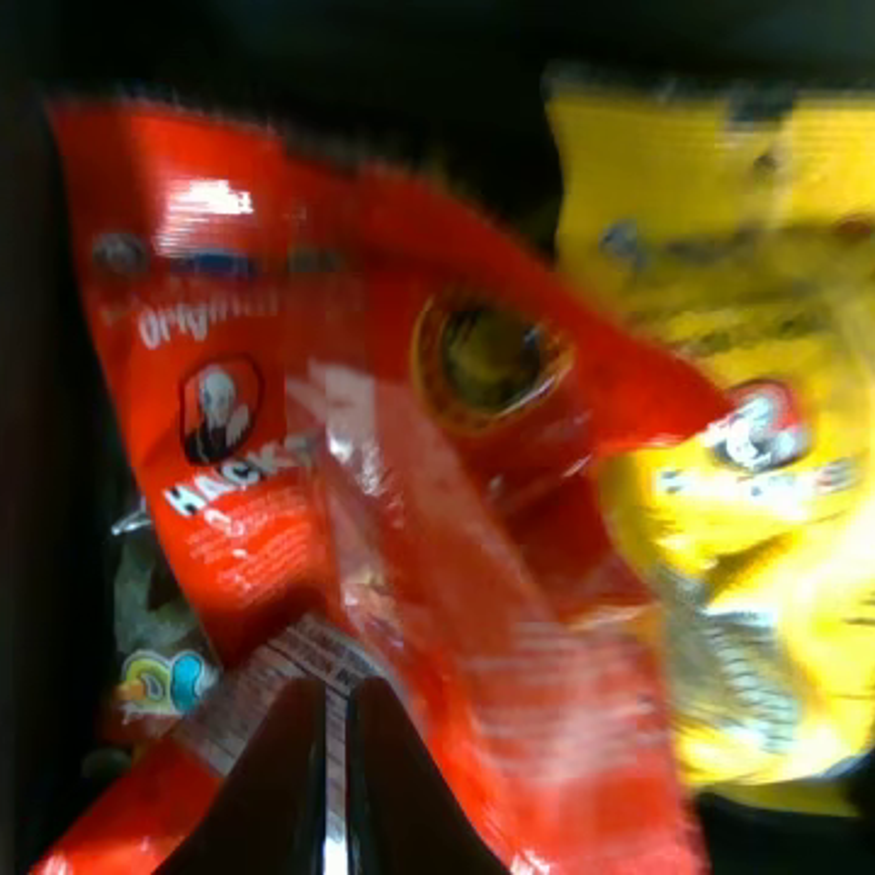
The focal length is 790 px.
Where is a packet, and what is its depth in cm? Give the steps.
Pixel: (749, 241)
Opposite edges: (735, 783), (774, 92)
Apparent size = sqrt((774 - 735)**2 + (783 - 92)**2) = 692 px
True size ~ 13.4 cm
Distance = focal length * true size / apparent size = 790 * 13.4 / 692 = 15.3 cm
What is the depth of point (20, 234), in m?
0.110
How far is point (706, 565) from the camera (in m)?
0.150
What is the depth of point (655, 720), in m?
0.108
